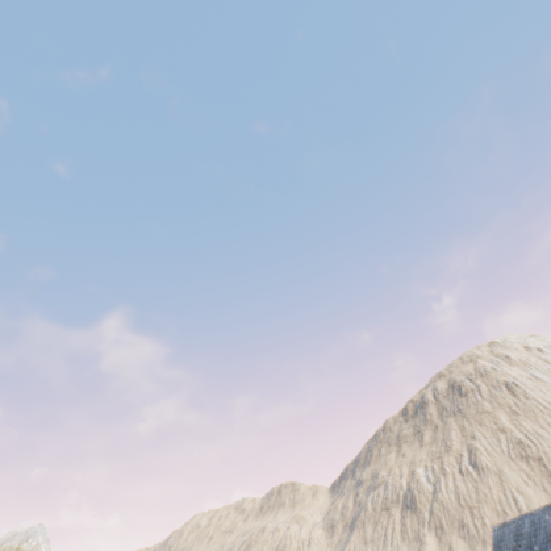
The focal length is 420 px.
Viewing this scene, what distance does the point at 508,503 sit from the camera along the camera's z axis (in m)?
63.2

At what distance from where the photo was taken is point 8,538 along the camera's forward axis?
22.6m

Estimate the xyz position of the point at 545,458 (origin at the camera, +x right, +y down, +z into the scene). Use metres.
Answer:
(42.50, 29.02, 67.01)

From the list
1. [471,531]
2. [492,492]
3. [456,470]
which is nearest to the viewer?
[471,531]

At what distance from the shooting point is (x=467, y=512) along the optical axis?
66310 millimetres

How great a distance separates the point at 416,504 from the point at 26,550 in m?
69.9

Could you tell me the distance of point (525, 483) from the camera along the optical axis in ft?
213

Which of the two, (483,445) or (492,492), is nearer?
(492,492)

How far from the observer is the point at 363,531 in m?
80.0

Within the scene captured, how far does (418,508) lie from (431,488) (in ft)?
14.9

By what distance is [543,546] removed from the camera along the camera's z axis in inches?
640

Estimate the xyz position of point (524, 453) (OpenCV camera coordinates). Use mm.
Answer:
(41139, 29599, 70321)

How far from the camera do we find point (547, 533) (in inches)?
641

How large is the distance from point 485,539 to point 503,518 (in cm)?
406

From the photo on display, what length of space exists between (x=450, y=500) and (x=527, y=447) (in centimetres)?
1561

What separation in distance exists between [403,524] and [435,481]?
373 inches

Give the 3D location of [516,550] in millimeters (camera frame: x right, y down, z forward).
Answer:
(9851, 11305, 17446)

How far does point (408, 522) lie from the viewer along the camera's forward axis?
240 feet

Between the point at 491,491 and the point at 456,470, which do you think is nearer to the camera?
the point at 491,491

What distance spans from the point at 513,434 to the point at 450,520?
759 inches

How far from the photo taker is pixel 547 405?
77724 mm

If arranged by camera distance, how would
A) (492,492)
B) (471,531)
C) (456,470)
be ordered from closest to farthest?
1. (471,531)
2. (492,492)
3. (456,470)

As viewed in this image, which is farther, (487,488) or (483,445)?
(483,445)
